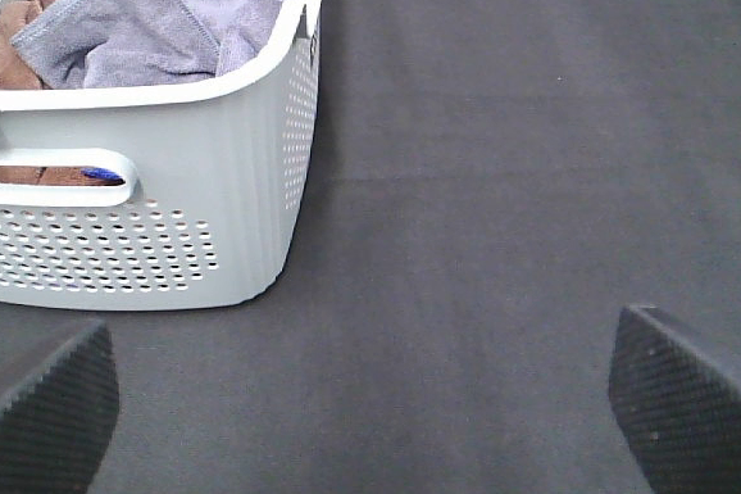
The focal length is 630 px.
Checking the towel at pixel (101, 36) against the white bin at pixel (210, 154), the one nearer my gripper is the white bin.
